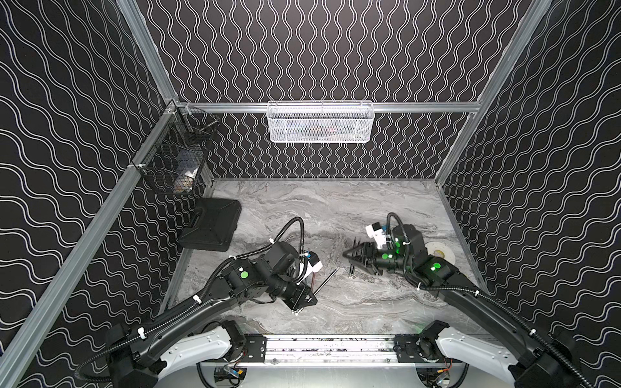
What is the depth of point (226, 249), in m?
0.963
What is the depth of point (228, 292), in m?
0.477
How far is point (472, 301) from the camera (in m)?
0.489
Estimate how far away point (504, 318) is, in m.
0.455
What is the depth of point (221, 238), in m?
0.945
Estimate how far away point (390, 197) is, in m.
1.164
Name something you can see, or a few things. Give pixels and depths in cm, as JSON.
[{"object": "black plastic case", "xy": [215, 220], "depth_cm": 100.5}]
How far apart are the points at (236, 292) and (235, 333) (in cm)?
27.2
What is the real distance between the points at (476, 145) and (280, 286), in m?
0.972
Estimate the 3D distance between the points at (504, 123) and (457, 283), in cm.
66.7
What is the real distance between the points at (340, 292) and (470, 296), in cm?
45.7
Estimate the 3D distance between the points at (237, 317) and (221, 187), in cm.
63.7
